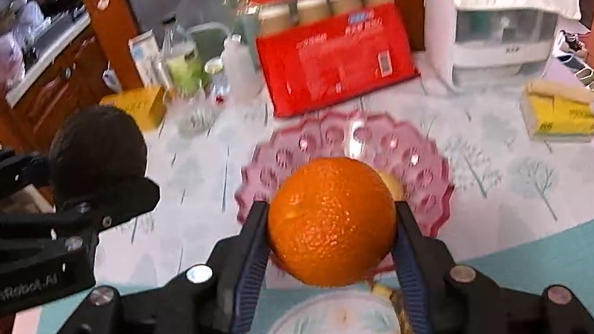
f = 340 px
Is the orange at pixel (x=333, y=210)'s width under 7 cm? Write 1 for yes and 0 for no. 1
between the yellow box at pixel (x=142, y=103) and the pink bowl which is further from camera Comparing how far the yellow box at pixel (x=142, y=103) and the pink bowl are from the camera, the farther is the yellow box.
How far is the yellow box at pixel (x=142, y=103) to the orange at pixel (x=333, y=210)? The direct distance between the yellow box at pixel (x=142, y=103) and the orange at pixel (x=333, y=210) works out to 69 cm.
